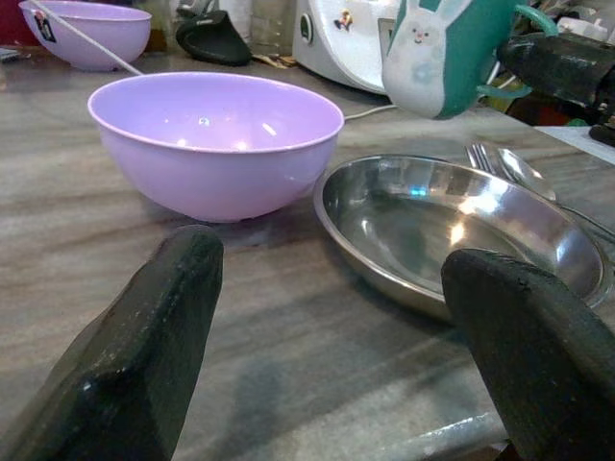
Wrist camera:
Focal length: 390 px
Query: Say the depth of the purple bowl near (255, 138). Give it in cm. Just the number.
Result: 27.9
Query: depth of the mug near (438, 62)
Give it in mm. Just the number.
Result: 254
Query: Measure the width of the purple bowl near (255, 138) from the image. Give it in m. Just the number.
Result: 0.117
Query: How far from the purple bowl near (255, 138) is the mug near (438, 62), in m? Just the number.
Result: 0.134
